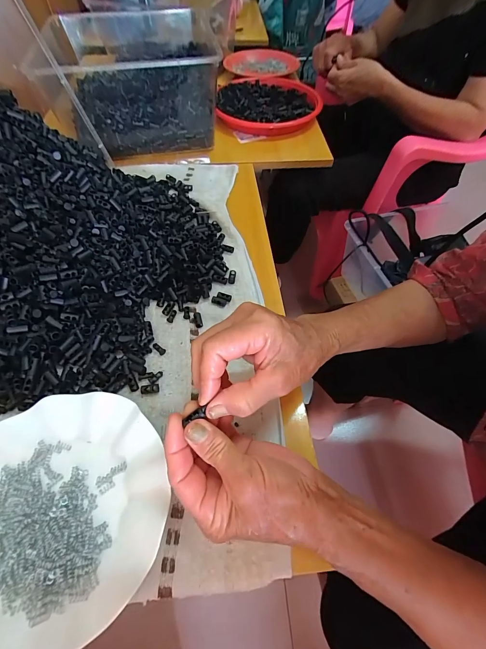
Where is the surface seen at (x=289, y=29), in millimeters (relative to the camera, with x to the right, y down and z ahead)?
(207, -1328, 1334)

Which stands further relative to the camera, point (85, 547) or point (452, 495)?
point (452, 495)

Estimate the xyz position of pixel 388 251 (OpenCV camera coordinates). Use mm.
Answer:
(370, -184, 750)

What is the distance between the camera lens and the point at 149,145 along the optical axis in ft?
1.785

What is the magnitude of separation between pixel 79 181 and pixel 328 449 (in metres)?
0.773

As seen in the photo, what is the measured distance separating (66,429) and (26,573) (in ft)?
0.353

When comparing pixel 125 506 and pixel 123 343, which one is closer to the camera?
pixel 125 506

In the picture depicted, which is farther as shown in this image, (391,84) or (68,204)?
(391,84)

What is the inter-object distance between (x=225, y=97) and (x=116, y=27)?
335mm

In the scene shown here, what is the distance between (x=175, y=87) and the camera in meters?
0.564

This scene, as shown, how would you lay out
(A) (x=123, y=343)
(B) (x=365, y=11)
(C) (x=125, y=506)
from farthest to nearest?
(B) (x=365, y=11), (A) (x=123, y=343), (C) (x=125, y=506)

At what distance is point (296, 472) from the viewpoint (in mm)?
219

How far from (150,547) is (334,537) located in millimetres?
140

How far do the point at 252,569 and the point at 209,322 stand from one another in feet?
0.790

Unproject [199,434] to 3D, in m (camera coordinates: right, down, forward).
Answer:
(-0.032, 0.081, 0.217)

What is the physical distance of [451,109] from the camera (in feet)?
2.010

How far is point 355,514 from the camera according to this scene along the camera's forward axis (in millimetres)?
219

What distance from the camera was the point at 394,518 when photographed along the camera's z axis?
691mm

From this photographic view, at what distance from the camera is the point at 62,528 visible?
0.797 feet

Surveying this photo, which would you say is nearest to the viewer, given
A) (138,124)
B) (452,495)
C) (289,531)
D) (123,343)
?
(289,531)

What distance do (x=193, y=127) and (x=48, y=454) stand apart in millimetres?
545

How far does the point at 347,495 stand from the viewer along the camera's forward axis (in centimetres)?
23.9

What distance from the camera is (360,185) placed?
722 millimetres
